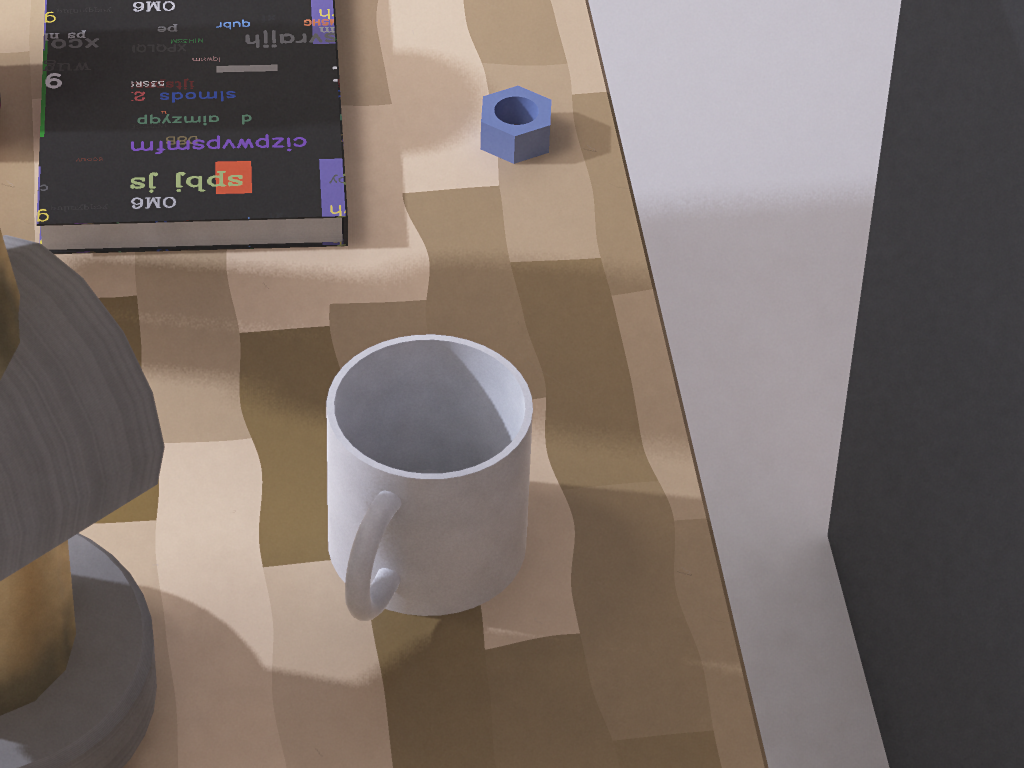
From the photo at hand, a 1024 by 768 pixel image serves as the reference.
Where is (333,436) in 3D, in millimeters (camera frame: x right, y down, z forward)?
(-70, 21, 1330)

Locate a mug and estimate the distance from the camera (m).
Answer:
(421, 516), 1.326 m

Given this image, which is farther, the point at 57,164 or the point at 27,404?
the point at 57,164

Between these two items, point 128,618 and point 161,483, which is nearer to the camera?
point 128,618

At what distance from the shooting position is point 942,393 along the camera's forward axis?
2138 mm

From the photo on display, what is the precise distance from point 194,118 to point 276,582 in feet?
0.908

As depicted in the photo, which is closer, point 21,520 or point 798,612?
point 21,520

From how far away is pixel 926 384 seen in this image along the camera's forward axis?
218.0cm

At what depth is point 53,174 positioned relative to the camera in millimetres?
1527

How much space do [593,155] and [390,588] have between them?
12.15 inches

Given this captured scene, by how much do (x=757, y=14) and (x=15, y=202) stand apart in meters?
1.523

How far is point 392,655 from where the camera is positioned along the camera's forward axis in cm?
135.1

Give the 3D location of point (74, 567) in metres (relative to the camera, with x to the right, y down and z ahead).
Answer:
(-0.172, 0.072, 1.332)

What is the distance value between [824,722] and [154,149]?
3.274ft

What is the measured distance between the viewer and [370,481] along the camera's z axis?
132.2 cm

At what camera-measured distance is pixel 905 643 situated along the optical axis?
2291 millimetres

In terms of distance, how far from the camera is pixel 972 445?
207.1cm

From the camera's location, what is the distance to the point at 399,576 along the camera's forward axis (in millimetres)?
1352
